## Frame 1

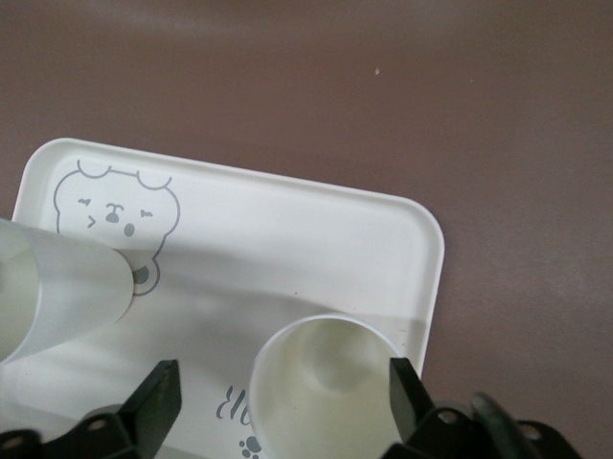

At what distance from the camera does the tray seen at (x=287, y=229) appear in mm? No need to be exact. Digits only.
253
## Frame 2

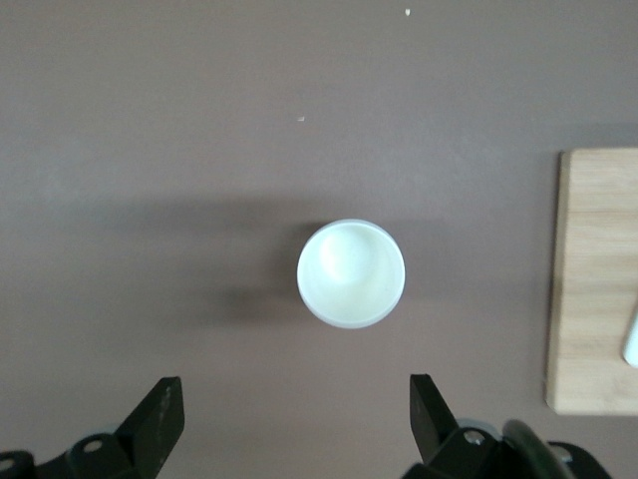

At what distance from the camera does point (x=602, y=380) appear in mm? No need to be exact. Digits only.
346
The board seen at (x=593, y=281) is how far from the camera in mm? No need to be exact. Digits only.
334
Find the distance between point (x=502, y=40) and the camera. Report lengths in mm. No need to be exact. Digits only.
324
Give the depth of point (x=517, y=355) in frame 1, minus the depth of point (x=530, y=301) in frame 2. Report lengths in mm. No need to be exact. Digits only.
-116
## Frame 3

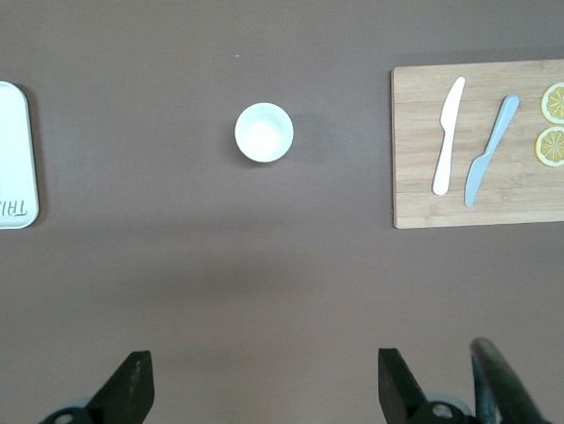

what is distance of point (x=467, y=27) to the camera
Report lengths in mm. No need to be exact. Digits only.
557
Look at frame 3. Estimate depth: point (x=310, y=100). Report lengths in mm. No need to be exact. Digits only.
574
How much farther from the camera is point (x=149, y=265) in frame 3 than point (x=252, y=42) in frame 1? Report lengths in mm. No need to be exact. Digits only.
333
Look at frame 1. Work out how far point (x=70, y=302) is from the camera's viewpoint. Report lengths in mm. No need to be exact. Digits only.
190
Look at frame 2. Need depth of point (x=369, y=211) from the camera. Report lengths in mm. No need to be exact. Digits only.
346
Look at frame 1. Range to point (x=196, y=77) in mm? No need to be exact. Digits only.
276
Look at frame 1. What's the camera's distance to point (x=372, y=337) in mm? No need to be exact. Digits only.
240
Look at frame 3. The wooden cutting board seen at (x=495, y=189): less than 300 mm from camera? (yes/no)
no
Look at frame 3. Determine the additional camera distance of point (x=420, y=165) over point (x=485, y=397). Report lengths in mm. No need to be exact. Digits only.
462
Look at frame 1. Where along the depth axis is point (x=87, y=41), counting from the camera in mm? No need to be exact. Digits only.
289
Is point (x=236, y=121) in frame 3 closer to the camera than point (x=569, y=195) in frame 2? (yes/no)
no
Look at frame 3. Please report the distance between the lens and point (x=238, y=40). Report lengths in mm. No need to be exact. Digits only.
567
